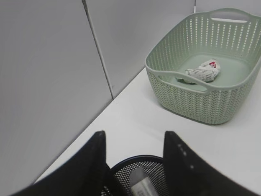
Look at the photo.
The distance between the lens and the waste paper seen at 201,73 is 39.4 cm.
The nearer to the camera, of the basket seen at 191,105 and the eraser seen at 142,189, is the eraser.
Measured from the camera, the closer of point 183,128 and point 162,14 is point 183,128.
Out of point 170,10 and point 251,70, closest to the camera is point 251,70.
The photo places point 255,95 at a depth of 35.0 cm.
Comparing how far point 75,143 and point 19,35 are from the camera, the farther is point 75,143.
